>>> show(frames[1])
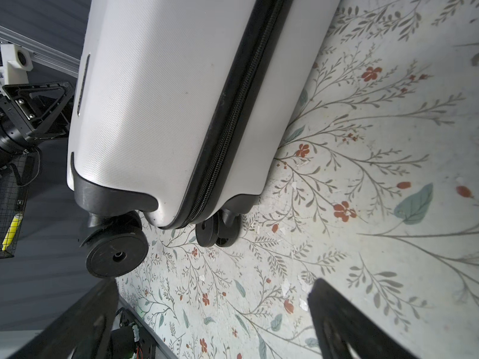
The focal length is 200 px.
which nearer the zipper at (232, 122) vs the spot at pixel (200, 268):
zipper at (232, 122)
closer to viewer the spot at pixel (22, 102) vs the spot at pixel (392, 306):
spot at pixel (392, 306)
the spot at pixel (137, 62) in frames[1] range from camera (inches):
5
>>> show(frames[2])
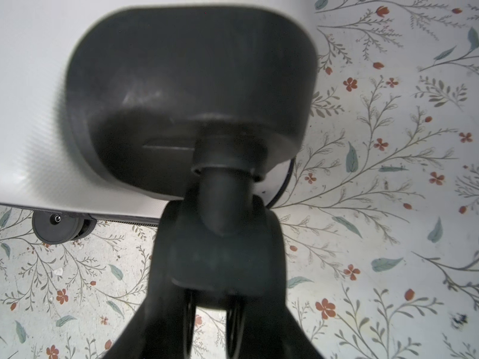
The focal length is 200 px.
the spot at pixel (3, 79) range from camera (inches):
2
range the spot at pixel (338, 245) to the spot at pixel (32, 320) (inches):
16
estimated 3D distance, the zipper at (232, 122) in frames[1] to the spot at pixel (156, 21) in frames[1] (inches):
3
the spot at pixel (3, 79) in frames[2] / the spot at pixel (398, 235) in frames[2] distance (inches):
13
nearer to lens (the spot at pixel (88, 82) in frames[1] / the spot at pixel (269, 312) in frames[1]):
spot at pixel (88, 82) in frames[1]
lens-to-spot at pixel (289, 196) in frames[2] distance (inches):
10
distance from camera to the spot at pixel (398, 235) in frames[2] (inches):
10
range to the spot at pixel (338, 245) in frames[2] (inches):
10
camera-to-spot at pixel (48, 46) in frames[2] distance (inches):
2
